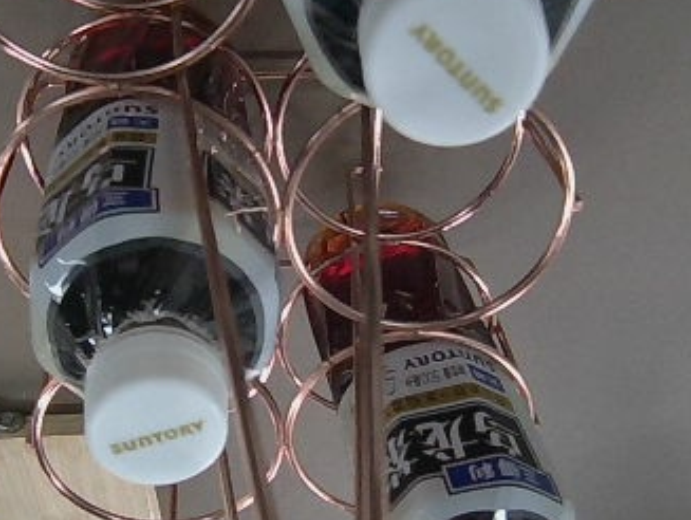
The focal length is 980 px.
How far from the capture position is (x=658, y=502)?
1.904ft

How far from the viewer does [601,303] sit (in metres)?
0.482

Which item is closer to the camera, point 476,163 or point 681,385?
point 476,163

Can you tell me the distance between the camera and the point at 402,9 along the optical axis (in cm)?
19.5

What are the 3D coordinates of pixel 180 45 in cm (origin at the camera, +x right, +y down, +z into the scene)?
(-5.8, -7.5, 34.6)

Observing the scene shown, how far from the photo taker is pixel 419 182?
431 millimetres

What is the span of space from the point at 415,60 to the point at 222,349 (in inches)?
3.55

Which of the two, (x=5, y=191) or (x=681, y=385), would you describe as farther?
(x=681, y=385)

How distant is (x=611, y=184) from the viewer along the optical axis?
440 millimetres

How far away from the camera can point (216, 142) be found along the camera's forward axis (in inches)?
12.40

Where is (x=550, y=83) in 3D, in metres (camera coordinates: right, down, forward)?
(0.082, -0.071, 0.407)

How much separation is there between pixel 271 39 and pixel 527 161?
0.122 m

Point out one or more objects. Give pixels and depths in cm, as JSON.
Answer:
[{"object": "tea", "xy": [444, 11], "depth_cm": 19.5}]

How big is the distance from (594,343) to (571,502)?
127mm

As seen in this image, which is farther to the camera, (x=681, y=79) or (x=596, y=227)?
(x=596, y=227)

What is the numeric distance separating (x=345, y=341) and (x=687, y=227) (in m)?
0.173

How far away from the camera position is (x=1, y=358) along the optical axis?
0.472m

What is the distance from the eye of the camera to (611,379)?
51.4 centimetres
